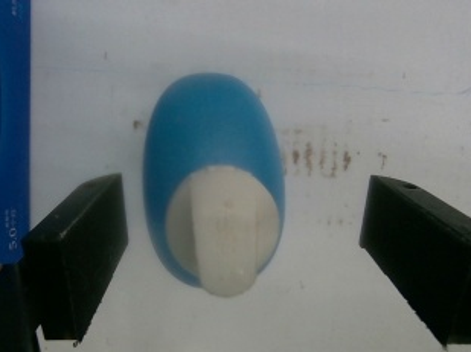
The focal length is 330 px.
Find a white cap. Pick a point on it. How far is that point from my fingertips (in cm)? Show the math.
Where the fingertips would meet: pixel (240, 205), depth ≈ 11.4 cm
White cap: pixel (221, 212), depth ≈ 8.8 cm
Ahead = object depth - fingertip depth = 8.8 - 11.4 = -2.6 cm
Right of the fingertips ≈ -0.7 cm
Down from the fingertips ≈ 0.0 cm
Straight-line distance = √(ahead² + right² + down²) = √((-2.6)² + (-0.7)² + 0.0²) = 2.7 cm
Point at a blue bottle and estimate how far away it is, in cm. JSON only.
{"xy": [212, 162], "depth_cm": 10.1}
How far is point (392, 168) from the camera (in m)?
0.290
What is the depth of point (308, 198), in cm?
29.0
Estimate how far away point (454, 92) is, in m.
0.283
